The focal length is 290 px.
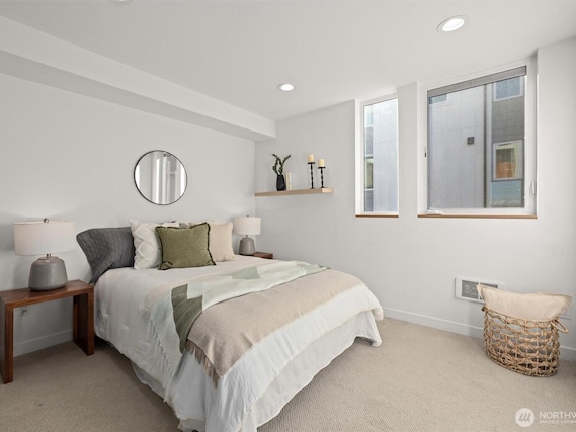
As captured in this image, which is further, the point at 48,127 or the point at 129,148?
the point at 129,148

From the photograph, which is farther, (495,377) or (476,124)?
(476,124)

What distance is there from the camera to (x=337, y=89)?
3099 millimetres

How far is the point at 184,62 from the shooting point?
250 centimetres

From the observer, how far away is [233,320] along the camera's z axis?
1.52 m

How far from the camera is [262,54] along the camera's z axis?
238 centimetres

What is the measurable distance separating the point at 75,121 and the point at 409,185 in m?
3.26

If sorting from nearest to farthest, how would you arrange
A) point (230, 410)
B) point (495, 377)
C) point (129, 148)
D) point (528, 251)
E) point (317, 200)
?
point (230, 410) < point (495, 377) < point (528, 251) < point (129, 148) < point (317, 200)

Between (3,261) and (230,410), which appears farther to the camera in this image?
(3,261)

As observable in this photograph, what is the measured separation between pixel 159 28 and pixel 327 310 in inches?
90.5

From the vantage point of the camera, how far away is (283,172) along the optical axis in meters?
4.10

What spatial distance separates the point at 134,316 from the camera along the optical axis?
1988mm

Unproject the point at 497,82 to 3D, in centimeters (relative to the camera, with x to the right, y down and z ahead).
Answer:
(190, -121, 266)

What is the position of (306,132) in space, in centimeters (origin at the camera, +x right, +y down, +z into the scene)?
(24, -111, 384)

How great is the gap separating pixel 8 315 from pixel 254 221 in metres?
2.52

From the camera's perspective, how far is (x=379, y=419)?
161 cm

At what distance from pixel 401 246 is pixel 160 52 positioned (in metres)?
2.86

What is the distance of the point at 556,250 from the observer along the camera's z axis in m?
2.29

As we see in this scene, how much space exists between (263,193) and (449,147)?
2.33 meters

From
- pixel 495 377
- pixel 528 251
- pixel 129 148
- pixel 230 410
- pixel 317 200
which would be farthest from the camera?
pixel 317 200

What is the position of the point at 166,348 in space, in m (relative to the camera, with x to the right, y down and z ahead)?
(-0.69, 0.75, 1.64)

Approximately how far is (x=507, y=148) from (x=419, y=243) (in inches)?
44.5

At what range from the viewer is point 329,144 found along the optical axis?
3.62m
